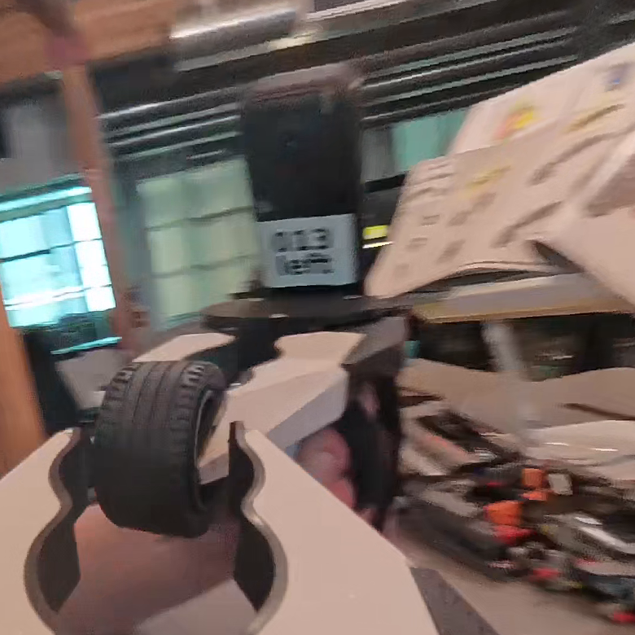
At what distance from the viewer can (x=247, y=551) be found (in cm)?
10.1

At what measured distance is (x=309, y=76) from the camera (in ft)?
0.883

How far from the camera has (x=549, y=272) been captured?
66.8 centimetres

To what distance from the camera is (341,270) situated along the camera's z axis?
0.298 metres

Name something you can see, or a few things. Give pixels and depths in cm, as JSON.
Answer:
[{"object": "partly built car model", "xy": [559, 535], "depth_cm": 44.6}]

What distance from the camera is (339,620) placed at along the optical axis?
80mm
